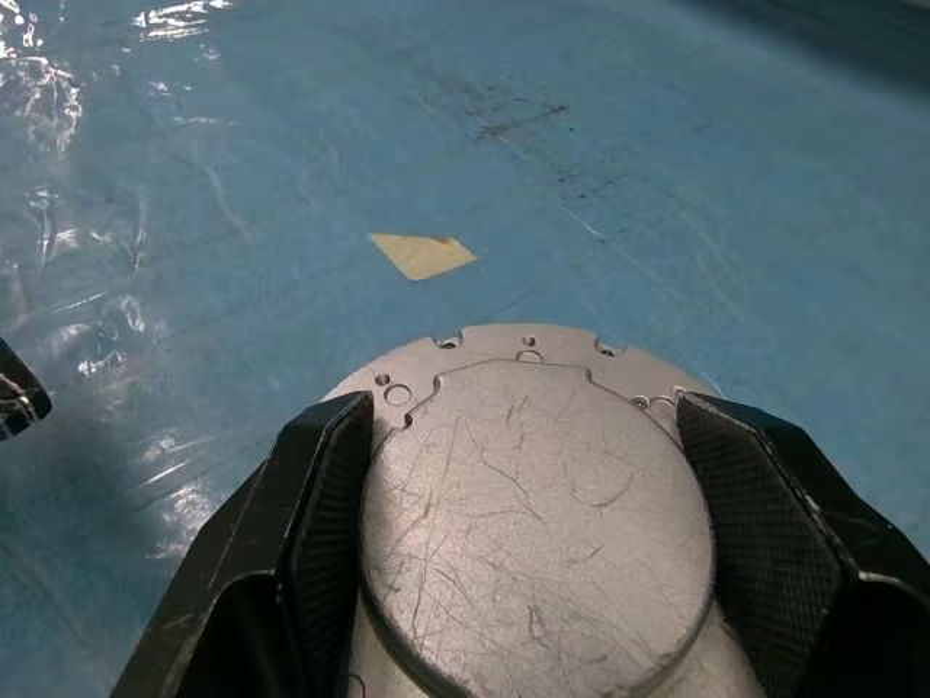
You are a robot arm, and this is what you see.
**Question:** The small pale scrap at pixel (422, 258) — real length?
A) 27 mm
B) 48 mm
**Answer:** A

